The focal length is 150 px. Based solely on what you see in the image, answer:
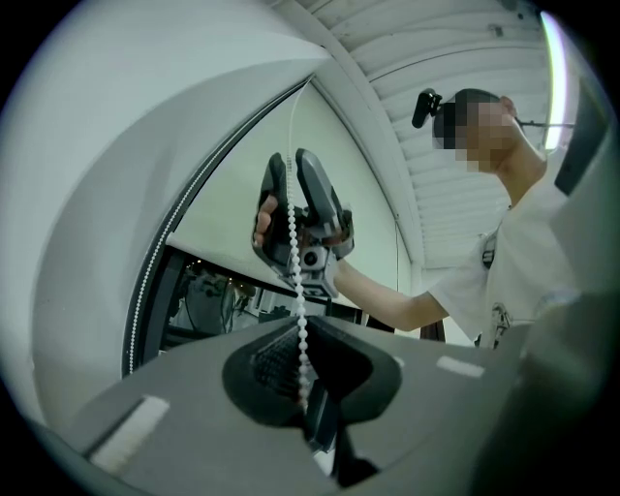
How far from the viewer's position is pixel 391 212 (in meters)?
1.555

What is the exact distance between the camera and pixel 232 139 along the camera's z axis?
282mm

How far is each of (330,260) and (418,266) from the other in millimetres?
3403

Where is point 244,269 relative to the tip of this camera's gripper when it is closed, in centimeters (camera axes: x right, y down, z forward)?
(-12.9, -0.9, 15.6)

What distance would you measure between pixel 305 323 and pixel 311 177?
0.436ft

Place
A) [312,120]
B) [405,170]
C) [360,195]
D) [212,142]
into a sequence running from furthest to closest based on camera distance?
1. [405,170]
2. [360,195]
3. [312,120]
4. [212,142]

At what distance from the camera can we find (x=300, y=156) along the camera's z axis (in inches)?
5.08

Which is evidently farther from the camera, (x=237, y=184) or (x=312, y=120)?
(x=312, y=120)

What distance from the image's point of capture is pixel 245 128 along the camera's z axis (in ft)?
0.998

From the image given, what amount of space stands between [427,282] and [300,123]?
3880mm

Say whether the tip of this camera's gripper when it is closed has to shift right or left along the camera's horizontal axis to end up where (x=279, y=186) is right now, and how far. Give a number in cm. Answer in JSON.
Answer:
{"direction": "left", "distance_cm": 3.9}

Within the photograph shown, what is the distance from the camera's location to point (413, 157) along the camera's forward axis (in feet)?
3.828

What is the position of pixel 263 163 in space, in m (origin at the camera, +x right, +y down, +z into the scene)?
(-0.109, -0.207, 0.326)

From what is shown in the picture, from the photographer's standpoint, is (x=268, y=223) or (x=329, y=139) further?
(x=329, y=139)

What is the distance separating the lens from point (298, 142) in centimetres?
45.0

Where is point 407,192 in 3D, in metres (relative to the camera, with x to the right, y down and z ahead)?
(1.088, -0.596, 1.370)

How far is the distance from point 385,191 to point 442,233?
5.733 ft

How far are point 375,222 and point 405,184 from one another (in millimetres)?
794

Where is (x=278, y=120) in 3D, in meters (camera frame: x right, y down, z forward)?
(-0.094, -0.406, 0.380)

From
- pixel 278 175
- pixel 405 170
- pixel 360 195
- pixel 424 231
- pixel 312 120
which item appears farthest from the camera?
pixel 424 231

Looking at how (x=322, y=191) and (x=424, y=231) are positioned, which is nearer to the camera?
(x=322, y=191)

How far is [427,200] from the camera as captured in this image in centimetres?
156.8

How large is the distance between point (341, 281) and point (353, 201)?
58.3cm

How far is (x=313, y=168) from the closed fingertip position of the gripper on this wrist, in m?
0.134

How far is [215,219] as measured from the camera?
0.766 feet

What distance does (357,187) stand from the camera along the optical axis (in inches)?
32.23

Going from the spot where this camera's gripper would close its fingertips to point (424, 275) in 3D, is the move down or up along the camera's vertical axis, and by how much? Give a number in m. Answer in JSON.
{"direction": "down", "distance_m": 0.643}
